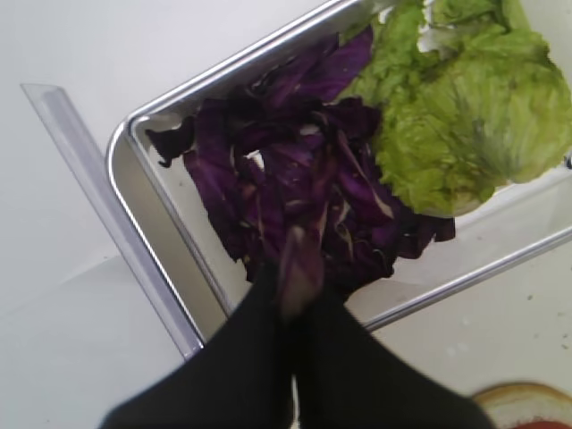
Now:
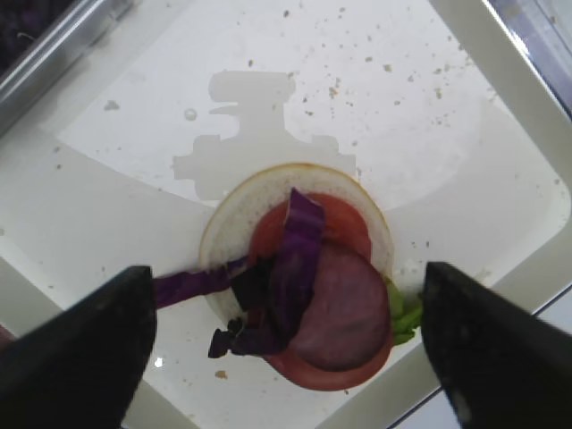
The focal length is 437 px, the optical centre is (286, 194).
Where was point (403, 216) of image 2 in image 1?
out of view
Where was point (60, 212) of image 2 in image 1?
hidden
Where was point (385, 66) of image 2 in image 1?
out of view
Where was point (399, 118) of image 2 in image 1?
out of view
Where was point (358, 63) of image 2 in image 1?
out of view
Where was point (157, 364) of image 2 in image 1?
out of view
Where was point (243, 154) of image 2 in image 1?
[503, 363]
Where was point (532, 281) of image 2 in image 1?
out of view
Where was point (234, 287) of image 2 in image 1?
out of view
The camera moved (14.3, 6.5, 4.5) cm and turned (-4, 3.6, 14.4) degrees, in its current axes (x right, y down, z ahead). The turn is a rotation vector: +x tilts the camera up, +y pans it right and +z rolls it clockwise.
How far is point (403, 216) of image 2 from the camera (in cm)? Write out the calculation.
In image 1: out of view, so can't triangulate
Depth by eye ≈ 22.5 cm
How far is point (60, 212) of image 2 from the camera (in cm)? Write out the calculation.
In image 1: hidden, so can't triangulate
Depth by eye ≈ 21.4 cm
